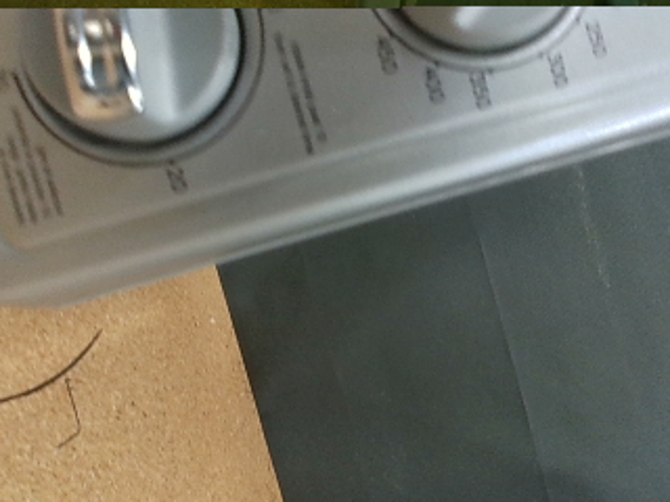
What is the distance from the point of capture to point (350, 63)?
0.363ft

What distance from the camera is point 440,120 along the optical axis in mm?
111

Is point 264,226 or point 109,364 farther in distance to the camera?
point 109,364

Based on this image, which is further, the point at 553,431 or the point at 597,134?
the point at 553,431

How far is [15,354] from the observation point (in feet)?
0.77

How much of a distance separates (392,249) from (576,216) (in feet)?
0.43

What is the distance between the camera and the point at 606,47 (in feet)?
0.38

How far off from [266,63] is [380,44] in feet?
0.07

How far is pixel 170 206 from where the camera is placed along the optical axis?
0.364 feet

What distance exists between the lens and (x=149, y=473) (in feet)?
1.01

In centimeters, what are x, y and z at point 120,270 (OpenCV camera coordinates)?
(-4.0, 0.4, 11.3)

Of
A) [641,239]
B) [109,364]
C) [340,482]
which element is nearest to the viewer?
[109,364]

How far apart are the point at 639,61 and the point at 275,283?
393 millimetres

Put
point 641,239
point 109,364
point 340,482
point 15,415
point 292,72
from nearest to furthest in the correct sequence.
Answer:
point 292,72
point 15,415
point 109,364
point 641,239
point 340,482

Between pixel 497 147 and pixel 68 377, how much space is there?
21.7 centimetres

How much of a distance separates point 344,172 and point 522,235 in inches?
14.41

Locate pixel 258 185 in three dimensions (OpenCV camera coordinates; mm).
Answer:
(-15, -11, 111)

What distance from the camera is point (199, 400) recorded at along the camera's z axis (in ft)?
1.28

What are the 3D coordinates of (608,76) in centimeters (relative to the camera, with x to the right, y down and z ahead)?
(4.7, -3.1, 11.5)

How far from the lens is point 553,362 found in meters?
0.46

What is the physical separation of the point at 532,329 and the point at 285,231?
0.38m

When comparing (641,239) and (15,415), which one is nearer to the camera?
(15,415)

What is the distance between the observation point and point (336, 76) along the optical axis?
0.363ft
